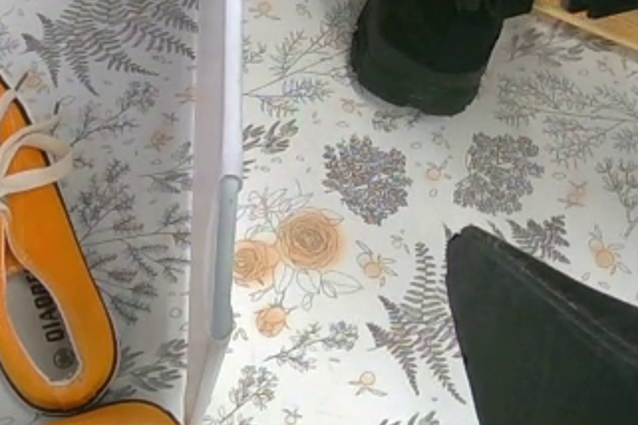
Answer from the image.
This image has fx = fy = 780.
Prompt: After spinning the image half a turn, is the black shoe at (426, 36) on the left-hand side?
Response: yes

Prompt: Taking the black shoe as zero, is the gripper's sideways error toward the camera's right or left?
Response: left

